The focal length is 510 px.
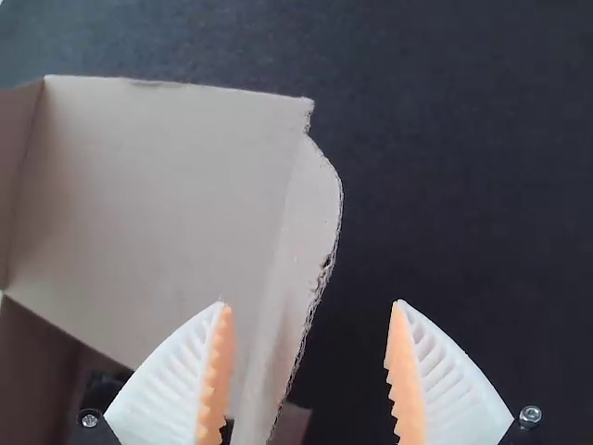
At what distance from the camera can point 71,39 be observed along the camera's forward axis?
432 mm

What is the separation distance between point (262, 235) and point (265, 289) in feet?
0.067

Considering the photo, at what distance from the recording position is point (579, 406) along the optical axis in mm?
227

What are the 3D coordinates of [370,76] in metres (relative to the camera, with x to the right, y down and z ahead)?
(0.044, -0.104, 0.323)

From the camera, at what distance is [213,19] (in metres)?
0.380

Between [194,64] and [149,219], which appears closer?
[149,219]

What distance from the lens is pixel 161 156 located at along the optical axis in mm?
213

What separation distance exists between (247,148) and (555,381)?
7.88 inches

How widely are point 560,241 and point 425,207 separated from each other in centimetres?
8.4

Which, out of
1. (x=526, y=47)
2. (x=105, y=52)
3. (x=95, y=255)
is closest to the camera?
(x=95, y=255)

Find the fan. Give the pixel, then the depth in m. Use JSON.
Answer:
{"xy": [97, 394], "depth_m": 0.277}

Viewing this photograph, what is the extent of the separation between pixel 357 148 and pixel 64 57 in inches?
12.55

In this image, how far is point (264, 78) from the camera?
0.346m

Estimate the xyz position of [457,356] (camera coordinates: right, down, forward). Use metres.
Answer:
(0.038, 0.031, 0.119)

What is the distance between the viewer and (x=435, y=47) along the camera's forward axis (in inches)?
12.43

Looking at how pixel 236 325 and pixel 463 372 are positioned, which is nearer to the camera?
pixel 463 372

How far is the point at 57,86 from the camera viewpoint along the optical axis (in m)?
0.241

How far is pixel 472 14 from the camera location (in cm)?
31.6
